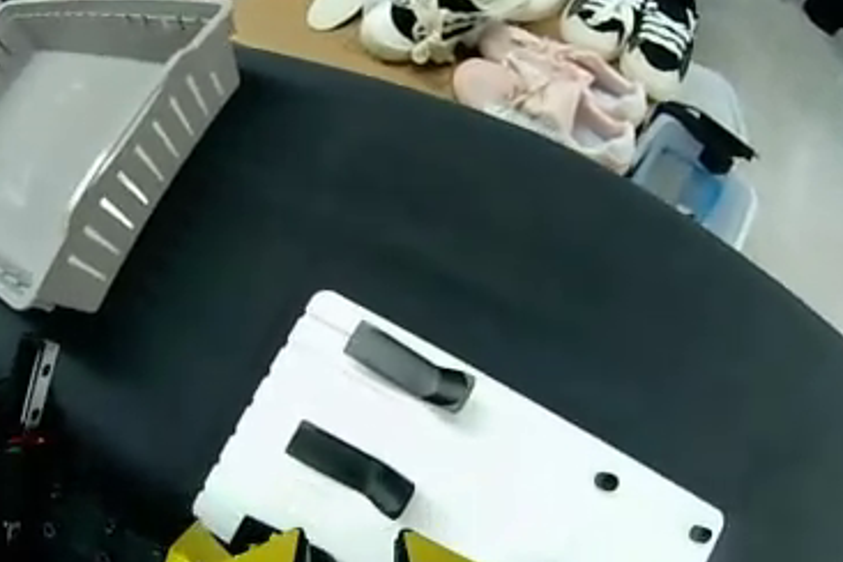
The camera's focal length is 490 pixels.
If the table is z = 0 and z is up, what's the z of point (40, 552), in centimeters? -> 15.9
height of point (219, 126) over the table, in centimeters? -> 0.0
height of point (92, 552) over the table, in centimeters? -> 16.1
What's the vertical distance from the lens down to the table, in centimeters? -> 27.8
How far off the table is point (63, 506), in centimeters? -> 16.4
